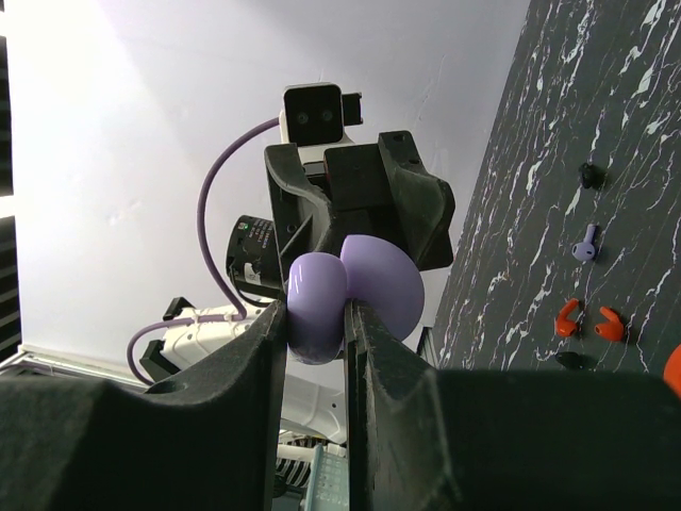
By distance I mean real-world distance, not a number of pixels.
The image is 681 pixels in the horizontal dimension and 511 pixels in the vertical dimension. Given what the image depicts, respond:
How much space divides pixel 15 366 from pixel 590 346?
46.59 inches

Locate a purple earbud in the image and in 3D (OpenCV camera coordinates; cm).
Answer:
(585, 247), at (19.9, -1.0, 33.8)

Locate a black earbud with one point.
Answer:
(588, 172)

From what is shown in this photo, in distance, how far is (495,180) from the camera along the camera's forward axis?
2.137ft

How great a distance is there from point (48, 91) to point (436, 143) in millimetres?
762

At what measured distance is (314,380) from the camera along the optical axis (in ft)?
3.128

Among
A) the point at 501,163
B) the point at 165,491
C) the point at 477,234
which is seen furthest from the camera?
the point at 477,234

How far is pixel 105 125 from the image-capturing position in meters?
0.821

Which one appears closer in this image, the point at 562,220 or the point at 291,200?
the point at 291,200

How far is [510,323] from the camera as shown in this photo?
0.477 metres

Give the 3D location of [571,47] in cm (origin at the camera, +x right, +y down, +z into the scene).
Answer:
(26.4, -24.2, 47.3)

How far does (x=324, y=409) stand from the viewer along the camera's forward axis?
59.9cm

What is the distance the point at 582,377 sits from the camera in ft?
0.113

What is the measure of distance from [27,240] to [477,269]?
95.1cm

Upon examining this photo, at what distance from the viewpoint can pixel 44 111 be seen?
2.711ft

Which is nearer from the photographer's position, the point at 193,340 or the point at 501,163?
the point at 193,340

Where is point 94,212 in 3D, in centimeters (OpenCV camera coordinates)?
(-52.5, -10.0, 88.1)

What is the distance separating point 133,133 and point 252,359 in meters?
0.875

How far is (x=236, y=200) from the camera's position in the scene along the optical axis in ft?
2.748
